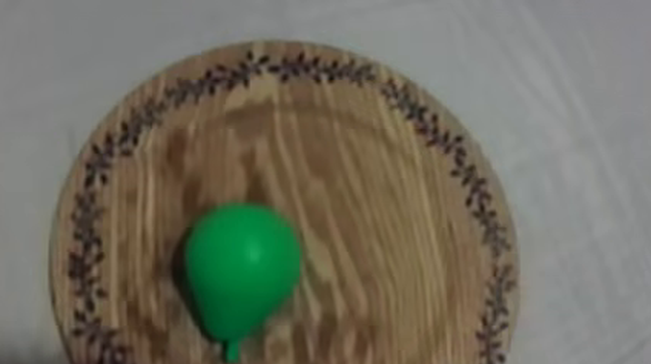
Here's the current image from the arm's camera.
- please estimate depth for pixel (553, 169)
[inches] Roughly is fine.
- 19 in
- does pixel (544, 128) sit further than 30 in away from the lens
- no
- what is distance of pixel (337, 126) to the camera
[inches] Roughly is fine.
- 17 in
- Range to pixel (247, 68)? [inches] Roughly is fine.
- 17 in
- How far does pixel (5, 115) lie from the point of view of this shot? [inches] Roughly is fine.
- 16 in
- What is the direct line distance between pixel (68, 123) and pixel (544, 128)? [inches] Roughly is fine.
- 15 in
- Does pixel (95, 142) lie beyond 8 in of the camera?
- yes
